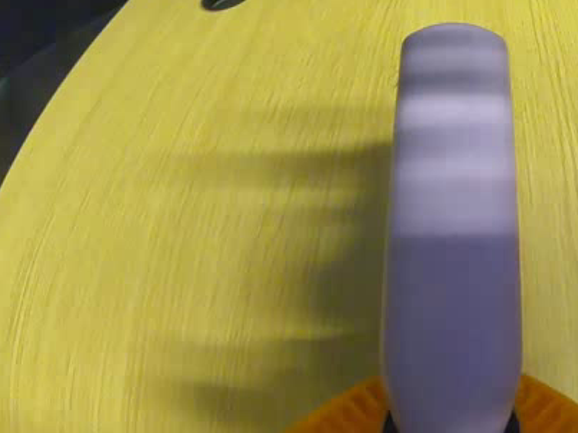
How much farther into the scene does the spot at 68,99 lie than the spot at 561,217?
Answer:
21.0 cm
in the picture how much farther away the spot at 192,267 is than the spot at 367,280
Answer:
4.0 cm
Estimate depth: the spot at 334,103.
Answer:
31.8 cm
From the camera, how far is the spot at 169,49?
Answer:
42.0 cm
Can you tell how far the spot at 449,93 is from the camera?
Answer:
12.3 cm
